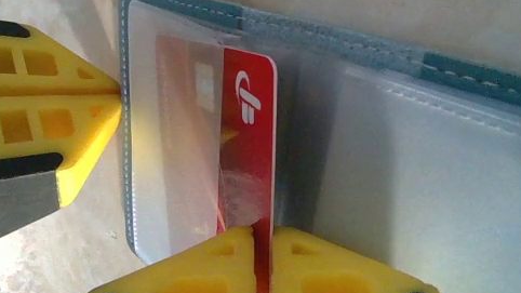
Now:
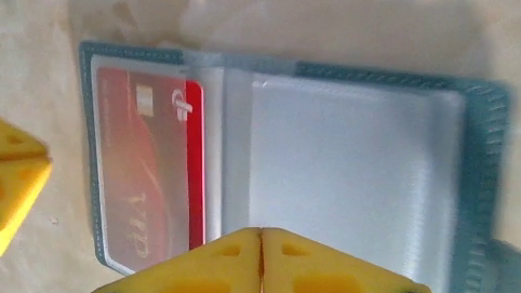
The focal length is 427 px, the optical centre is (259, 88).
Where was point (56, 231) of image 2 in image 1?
[116, 241]
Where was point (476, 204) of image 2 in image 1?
out of view
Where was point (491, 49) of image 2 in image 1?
out of view
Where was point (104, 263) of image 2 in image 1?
out of view
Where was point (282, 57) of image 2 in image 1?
[411, 30]
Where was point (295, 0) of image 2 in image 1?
out of view
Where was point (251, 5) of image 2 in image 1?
out of view
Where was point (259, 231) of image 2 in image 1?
on the gripper
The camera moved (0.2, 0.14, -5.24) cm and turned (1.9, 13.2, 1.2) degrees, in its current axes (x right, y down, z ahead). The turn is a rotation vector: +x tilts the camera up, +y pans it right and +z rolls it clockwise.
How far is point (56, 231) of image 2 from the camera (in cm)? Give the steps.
Same point in image 1: (116, 241)
Lens distortion: small
With the camera's turn undone = (116, 241) rotated by (-1.9, -13.2, -1.2) degrees = (-4, 280)
Parallax in x = -4 - 56 = -60 px
Pixels from centre = -4 - 259 = -263 px
Depth = (focal length * move right - pixels from centre * move ahead) / parallax = (427 * 0.2 - (-263) * (-5.24)) / (-60) = (85.4 - 1378.12) / (-60) = -1292.72 / (-60) = 21.5 cm
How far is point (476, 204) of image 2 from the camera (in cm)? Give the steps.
Same point in image 1: out of view, so can't triangulate
Depth by eye ≈ 10.6 cm
